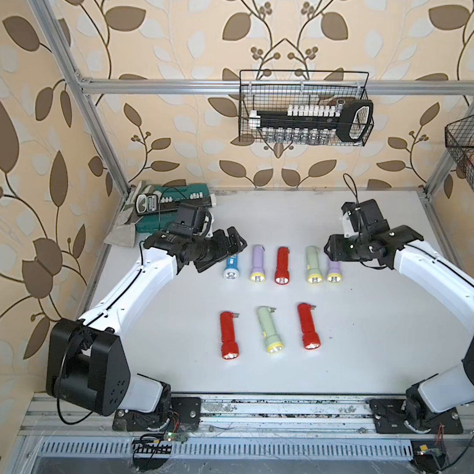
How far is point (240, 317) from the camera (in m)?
0.910
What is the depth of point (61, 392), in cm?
43.9
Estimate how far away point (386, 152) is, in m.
1.121
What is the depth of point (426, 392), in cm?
63.3
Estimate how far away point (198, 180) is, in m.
1.240
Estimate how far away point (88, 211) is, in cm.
102.9
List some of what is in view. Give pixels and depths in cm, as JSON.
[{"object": "purple flashlight back row", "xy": [257, 275], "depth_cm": 96.9}, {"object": "red flashlight", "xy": [230, 349], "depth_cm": 83.4}, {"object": "red flashlight", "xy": [311, 339], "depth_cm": 85.0}, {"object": "red flashlight back row", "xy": [282, 276], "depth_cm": 96.3}, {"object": "socket set on case", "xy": [146, 203], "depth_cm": 109.9}, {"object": "folded paper manual", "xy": [124, 230], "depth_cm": 112.0}]
